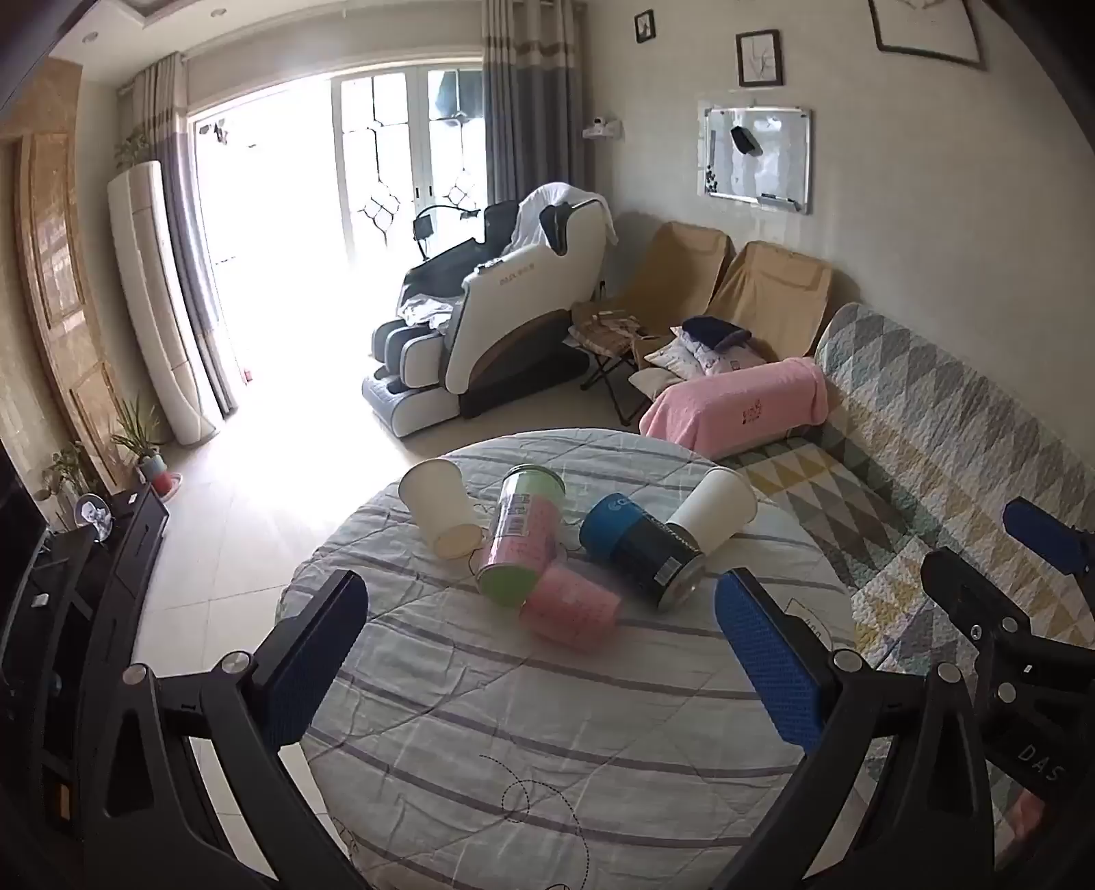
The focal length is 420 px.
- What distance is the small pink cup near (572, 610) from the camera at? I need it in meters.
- 0.307 m
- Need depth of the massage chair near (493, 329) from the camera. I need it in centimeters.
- 177.1 cm
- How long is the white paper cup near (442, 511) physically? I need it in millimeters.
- 108 mm
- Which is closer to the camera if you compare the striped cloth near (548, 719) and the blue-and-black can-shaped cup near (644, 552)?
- The striped cloth
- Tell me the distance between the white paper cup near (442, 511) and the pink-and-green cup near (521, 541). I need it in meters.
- 0.095 m
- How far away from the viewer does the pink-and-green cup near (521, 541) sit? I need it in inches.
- 13.8 in
